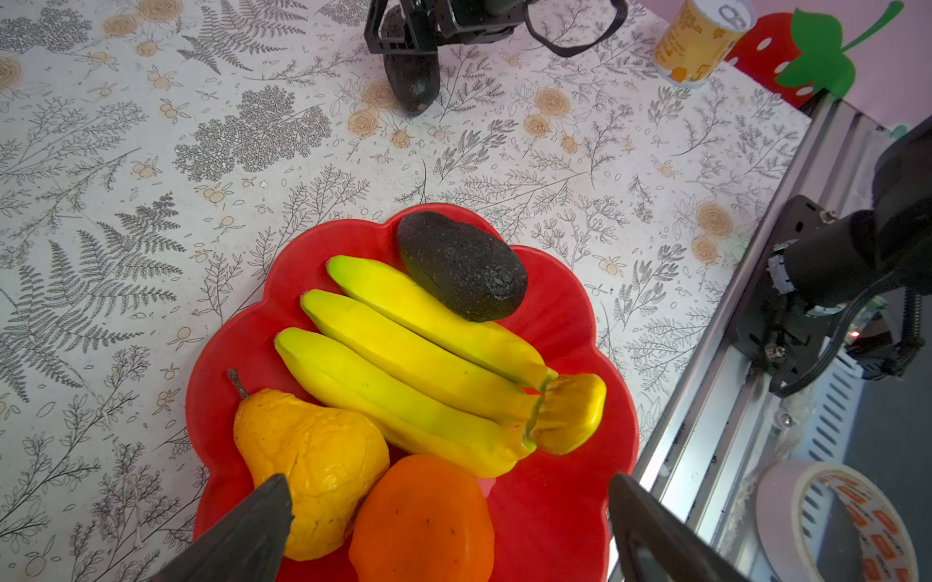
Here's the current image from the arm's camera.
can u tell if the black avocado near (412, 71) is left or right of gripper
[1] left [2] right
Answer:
1
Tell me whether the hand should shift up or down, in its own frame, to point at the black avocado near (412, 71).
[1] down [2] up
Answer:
2
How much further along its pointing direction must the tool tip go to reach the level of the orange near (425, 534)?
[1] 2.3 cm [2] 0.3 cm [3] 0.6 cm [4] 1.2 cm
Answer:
1
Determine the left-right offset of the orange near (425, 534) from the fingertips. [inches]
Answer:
left by 0.6 in
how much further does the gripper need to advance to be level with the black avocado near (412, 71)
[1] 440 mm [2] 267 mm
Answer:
2
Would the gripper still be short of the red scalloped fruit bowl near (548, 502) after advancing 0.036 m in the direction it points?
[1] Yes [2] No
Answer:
1
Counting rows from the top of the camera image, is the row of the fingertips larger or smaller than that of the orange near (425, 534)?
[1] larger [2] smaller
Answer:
2
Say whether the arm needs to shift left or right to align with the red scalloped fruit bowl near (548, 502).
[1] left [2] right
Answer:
2
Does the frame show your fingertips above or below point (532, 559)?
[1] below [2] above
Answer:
2
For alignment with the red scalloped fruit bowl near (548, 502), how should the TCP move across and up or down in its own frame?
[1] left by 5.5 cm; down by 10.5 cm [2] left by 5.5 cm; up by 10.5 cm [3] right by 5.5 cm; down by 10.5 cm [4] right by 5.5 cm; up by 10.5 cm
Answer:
3
